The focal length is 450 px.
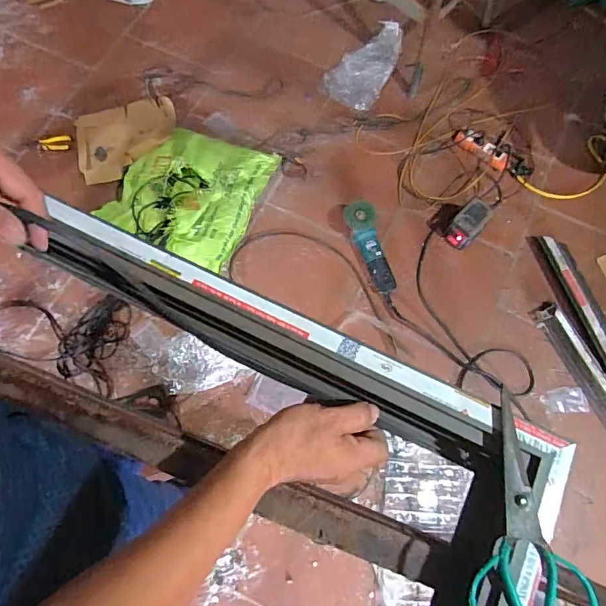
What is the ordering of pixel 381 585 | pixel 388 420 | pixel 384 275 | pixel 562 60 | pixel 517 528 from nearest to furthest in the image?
pixel 517 528 → pixel 388 420 → pixel 381 585 → pixel 384 275 → pixel 562 60

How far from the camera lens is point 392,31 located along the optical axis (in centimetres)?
164.2

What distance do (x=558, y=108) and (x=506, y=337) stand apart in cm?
90.2

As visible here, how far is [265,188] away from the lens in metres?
1.457

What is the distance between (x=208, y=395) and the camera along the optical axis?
4.180ft

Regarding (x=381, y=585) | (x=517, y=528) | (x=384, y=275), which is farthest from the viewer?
(x=384, y=275)

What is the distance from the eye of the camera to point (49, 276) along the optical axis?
1.360 meters

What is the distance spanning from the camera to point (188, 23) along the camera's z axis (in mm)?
1707

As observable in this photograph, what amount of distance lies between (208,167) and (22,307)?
2.230 ft

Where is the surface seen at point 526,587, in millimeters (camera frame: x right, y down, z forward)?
(176, 224, 347)

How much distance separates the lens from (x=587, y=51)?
5.296 ft

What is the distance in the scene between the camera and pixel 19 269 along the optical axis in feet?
4.483

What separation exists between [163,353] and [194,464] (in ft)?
2.973

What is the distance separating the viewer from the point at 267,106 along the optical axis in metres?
1.569

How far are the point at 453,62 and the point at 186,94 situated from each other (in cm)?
97.2

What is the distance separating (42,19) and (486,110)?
1.644 meters

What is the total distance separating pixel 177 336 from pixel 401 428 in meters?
0.975

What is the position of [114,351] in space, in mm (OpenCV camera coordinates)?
(-535, 139, 1292)

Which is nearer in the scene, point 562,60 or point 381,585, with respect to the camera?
point 381,585

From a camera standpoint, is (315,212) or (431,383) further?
(315,212)

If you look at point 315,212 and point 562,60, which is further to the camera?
point 562,60

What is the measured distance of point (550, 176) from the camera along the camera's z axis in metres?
1.498

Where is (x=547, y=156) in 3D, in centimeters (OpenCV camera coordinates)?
(84.0, -50.3, 151.1)
